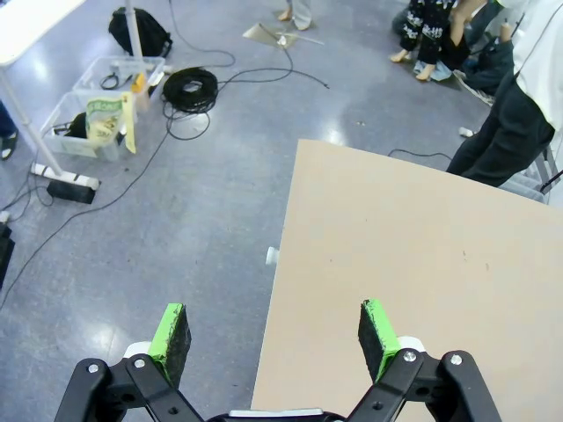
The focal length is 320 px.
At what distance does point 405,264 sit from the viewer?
18.46 inches

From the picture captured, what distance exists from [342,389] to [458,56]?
2678 millimetres

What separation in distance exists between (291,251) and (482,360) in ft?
1.19

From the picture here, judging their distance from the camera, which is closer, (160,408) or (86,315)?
(160,408)

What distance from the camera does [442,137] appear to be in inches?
72.30

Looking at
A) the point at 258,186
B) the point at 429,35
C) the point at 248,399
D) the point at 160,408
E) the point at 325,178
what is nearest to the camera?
the point at 160,408

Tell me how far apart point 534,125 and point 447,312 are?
2.583 ft

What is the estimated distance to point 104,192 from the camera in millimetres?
1496

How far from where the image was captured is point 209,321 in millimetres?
1263

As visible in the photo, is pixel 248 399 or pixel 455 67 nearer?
pixel 248 399

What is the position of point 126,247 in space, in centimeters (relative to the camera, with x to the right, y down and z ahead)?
(-69.7, 13.8, 137.8)

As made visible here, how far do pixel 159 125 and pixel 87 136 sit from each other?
42.8 cm

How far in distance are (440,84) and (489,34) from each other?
3.200 feet

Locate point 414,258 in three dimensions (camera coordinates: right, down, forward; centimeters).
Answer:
(22.3, 6.6, 47.5)

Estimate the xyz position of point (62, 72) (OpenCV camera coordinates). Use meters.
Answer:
(-1.696, -1.160, 1.957)

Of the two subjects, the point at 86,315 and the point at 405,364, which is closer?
the point at 405,364

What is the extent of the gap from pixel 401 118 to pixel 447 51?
91.8 cm

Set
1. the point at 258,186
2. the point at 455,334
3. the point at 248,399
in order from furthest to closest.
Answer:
the point at 258,186
the point at 248,399
the point at 455,334

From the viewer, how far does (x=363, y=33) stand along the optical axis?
7.674 ft

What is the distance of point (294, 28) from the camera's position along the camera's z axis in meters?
2.26

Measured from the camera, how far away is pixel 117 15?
161.2 cm

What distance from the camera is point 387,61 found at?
2.17 meters

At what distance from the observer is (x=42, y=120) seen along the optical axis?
67.97 inches
